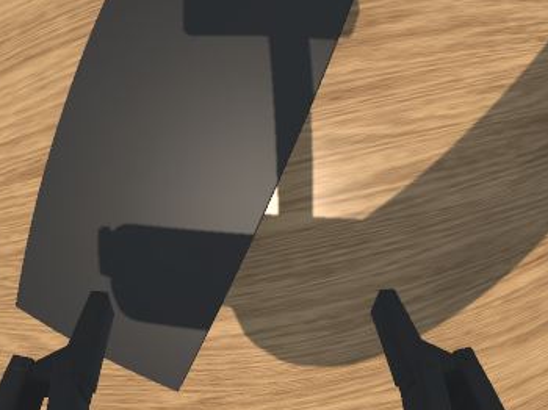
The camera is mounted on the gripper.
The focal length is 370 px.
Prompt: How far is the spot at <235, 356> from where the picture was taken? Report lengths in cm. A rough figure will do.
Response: 20

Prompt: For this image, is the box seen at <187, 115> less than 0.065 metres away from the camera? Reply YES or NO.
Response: NO.

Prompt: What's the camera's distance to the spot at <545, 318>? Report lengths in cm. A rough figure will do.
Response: 20

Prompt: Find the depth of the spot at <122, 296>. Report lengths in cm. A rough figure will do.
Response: 17

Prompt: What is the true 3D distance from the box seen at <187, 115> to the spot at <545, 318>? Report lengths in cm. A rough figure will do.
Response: 25

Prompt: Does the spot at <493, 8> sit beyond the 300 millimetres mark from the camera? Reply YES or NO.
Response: NO.

